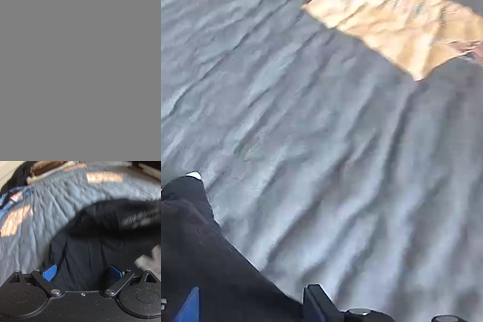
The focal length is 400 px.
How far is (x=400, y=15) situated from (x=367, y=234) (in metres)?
0.30

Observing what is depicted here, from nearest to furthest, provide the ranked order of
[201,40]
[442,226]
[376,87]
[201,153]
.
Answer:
[442,226], [201,153], [376,87], [201,40]

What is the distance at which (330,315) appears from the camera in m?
0.10

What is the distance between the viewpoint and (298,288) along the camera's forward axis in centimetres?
20.5

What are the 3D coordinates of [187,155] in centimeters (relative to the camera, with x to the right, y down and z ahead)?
(-9.7, -0.5, 27.8)

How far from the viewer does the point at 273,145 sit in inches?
11.19

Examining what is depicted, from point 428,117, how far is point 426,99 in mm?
24

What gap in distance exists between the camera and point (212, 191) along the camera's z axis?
25.4cm

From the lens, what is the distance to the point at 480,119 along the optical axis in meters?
0.30

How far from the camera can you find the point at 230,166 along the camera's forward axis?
0.27m

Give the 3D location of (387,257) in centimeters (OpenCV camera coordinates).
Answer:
(3.8, 5.3, 21.9)

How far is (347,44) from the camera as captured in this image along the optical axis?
0.39 metres

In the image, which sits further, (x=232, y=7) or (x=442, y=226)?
(x=232, y=7)

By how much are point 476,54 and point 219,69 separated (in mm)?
255

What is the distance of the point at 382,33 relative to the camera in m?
0.40

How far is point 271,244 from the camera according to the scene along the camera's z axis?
22.6cm

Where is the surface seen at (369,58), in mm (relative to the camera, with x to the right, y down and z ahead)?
(46, -95, 366)

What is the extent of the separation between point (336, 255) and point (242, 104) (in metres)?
0.16

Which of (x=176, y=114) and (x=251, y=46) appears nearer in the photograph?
(x=176, y=114)

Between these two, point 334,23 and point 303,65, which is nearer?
point 303,65

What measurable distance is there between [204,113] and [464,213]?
21.0 centimetres

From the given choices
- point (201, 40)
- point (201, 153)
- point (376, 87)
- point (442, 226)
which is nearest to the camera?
point (442, 226)

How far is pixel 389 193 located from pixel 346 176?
0.102 feet
